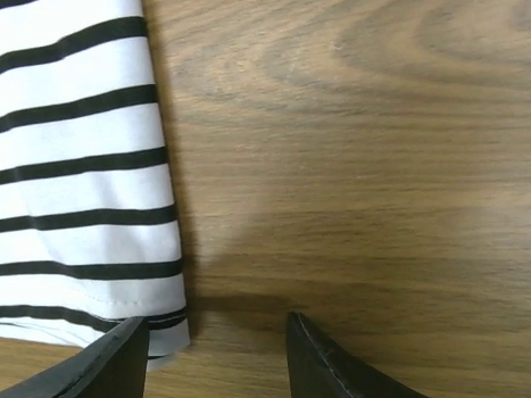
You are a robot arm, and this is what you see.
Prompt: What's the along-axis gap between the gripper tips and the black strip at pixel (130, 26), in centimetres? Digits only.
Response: 6.0

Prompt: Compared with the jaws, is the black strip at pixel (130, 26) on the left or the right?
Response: left

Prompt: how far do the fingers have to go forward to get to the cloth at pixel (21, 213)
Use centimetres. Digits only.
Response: 4.8

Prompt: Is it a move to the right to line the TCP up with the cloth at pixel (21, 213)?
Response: no

